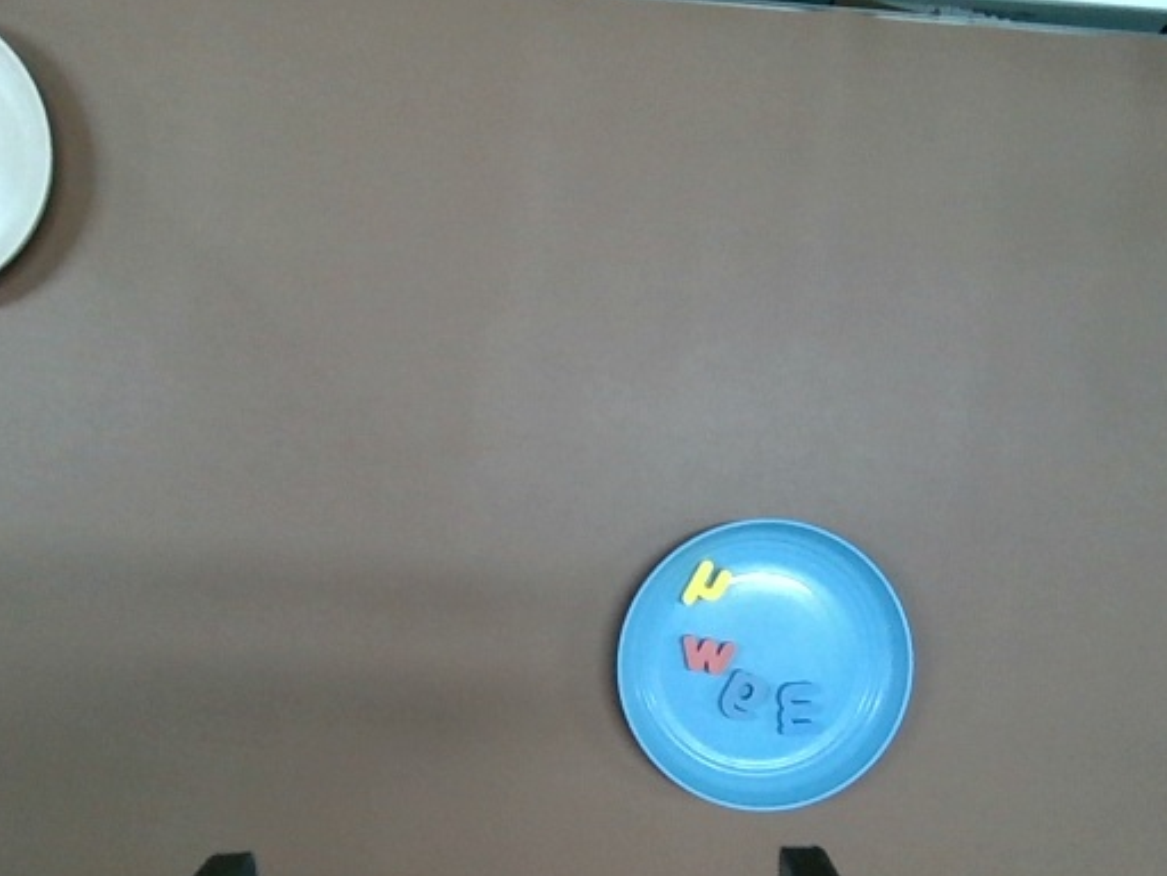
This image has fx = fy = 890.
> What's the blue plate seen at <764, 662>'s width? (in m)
0.199
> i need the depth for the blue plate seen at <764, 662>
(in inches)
24.0
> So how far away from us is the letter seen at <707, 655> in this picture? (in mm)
611
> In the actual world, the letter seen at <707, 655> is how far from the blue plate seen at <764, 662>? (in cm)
4.0
